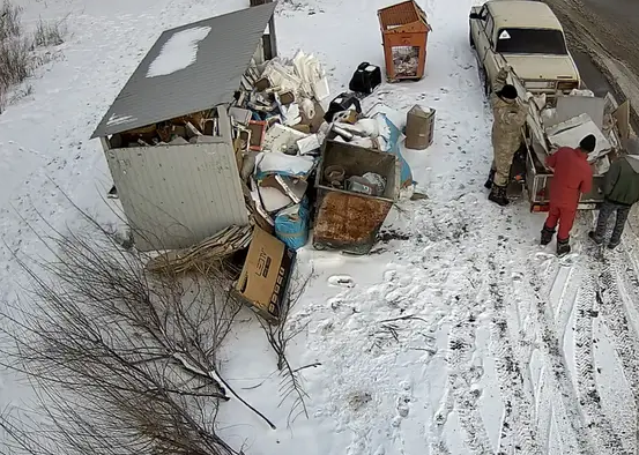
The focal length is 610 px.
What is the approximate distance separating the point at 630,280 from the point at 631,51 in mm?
7523

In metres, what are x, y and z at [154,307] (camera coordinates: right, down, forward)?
(-1.62, 0.79, 6.02)

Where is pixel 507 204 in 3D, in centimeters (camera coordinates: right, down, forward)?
(270, -32, 874)

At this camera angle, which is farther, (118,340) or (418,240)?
(418,240)

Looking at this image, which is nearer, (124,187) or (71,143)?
(124,187)

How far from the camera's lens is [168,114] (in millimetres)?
6907

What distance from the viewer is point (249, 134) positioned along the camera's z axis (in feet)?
27.6

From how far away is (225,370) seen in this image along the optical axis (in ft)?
22.1

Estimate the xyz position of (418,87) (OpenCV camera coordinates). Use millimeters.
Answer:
(1902, -2687, 11636)

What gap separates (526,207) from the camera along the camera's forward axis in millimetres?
8679

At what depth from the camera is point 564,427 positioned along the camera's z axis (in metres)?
6.02

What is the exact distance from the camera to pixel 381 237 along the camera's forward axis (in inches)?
328

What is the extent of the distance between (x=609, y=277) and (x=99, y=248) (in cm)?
633

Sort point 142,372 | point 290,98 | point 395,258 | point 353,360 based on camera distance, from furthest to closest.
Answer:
point 290,98 > point 395,258 > point 353,360 > point 142,372

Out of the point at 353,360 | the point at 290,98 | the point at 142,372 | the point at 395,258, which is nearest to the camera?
the point at 142,372

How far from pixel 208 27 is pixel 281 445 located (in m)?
6.49

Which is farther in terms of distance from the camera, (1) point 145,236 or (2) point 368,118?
(2) point 368,118

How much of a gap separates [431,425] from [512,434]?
783 mm

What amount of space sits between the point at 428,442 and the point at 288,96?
5945mm

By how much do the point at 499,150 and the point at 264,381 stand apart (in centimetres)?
451

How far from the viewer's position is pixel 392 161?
835 centimetres

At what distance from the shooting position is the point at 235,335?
7.12 metres

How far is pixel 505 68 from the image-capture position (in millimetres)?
9866
